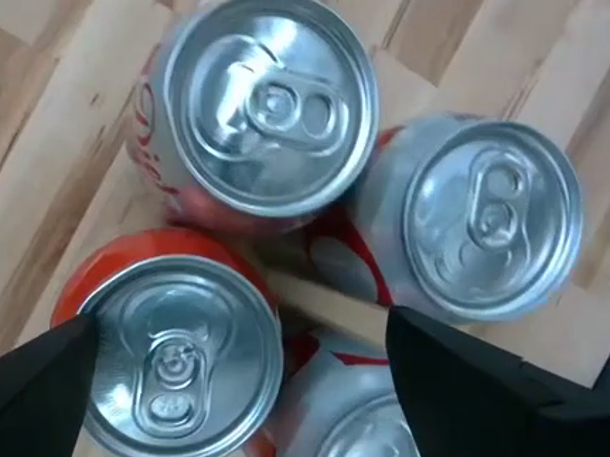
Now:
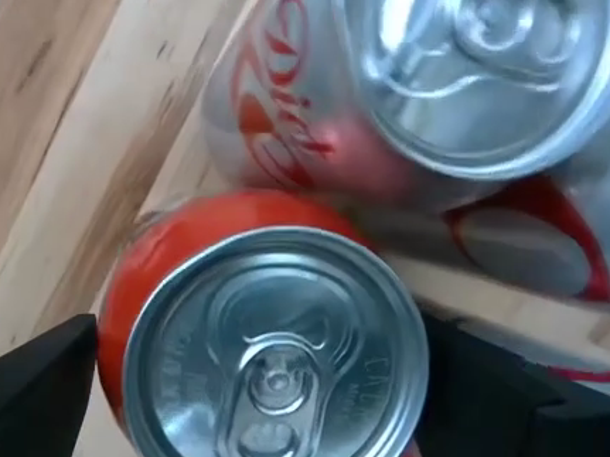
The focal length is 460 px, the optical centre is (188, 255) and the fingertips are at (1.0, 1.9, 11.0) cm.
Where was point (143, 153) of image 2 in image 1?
[78, 185]
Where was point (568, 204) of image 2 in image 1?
[357, 232]
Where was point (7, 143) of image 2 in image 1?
out of view
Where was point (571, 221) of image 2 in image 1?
[360, 245]
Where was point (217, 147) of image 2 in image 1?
[140, 182]
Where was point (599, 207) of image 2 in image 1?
[373, 237]
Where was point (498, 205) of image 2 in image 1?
[326, 233]
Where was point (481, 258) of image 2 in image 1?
[324, 274]
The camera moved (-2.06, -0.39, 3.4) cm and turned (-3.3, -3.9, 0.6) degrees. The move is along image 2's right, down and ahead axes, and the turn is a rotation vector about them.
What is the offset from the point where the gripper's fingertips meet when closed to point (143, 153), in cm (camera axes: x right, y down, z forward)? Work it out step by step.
Same point in image 1: (78, 185)
Lens distortion: small
Corrected for the turn = (78, 185) rotated by (3.3, 3.9, -0.6) degrees = (109, 160)
Shift in x = 109 - 143 = -34 px
Pixels from centre = 109 - 188 = -79 px
Depth = (focal length · move right - pixels from centre · move ahead) / shift = (460 · (-2.06) - (-79) · 3.4) / (-34) = (-947.6 - (-268.6)) / (-34) = -679 / (-34) = 20.0 cm
Right of the camera = (x - centre x) · depth / focal length = (143 - 188) · 20.0 / 460 = -2.0 cm
Down from the camera = (y - centre y) · depth / focal length = (153 - 255) · 20.0 / 460 = -4.4 cm
Offset = (right, down, depth) - fingertips = (-2.0, -4.4, 20.0) - (1.0, 1.9, 11.0) = (-3.0, -6.3, 9.0) cm
Would closing now pinch that exact spot? no
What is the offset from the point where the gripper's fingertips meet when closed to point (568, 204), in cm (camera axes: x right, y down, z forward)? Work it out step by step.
Same point in image 1: (357, 232)
Lens distortion: small
Corrected for the turn = (357, 232) rotated by (3.3, 3.9, -0.6) degrees = (394, 202)
Shift in x = 394 - 568 = -174 px
Pixels from centre = 394 - 188 = 206 px
Depth = (focal length · move right - pixels from centre · move ahead) / shift = (460 · (-2.06) - 206 · 3.4) / (-174) = (-947.6 - 700.4) / (-174) = -1648 / (-174) = 9.5 cm
Right of the camera ≈ 8.0 cm
Down from the camera ≈ -1.1 cm
Offset = (right, down, depth) - fingertips = (8.0, -1.1, 9.5) - (1.0, 1.9, 11.0) = (7.0, -3.0, -1.5) cm
Would closing now pinch that exact spot? no
